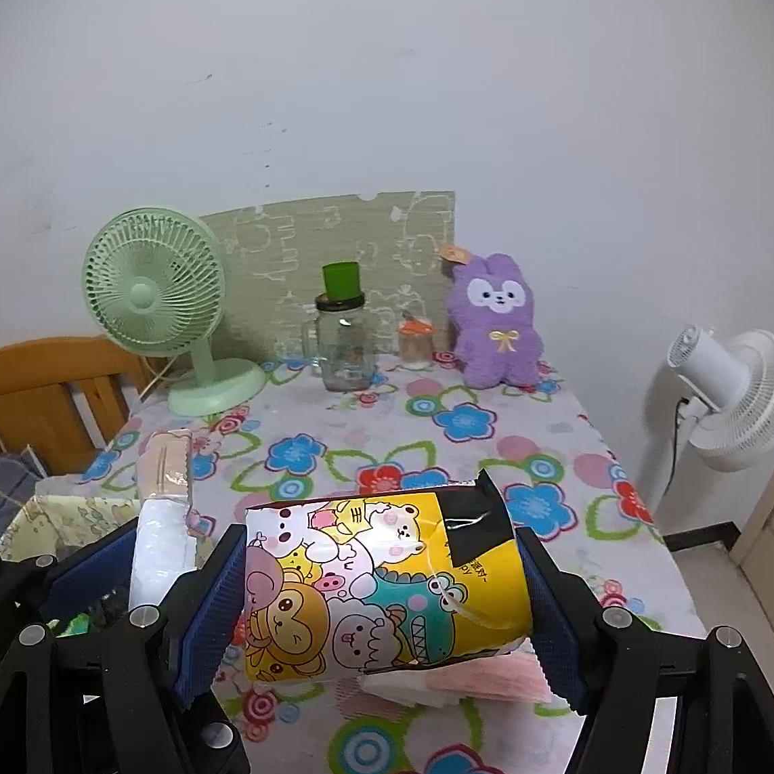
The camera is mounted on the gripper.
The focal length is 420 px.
**Question:** Which of the purple plush rabbit or the green lid could be slid right, as the camera sees it, without getting any closer to the other? Answer in JSON.
**Answer:** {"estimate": "the purple plush rabbit"}

**Question:** Does a rightward nudge carry the green desk fan @ x=152, y=271 toward the centre or away from the centre of the image? Answer in JSON.
**Answer:** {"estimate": "toward the centre"}

**Question:** If a cloth is pulled across the picture starting from the left edge, which gets covered first: the yellow cartoon-print packet @ x=351, y=586 or the purple plush rabbit? Answer in JSON.
**Answer:** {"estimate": "the yellow cartoon-print packet"}

**Question:** If a photographer sorted just the yellow cartoon-print packet @ x=351, y=586 and the purple plush rabbit into near and far layers, would the purple plush rabbit go in the background or the foreground? Answer in JSON.
**Answer:** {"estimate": "the background"}

**Question:** After turning this image 90 degrees to the left, is the green desk fan @ x=152, y=271 in the bottom or top half? Answer in JSON.
**Answer:** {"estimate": "bottom"}

**Question:** If the camera image is displayed rotated a half-turn, which side, right or left, would the green lid be on relative to the white floor fan @ x=727, y=420? Answer in JSON.
**Answer:** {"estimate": "right"}

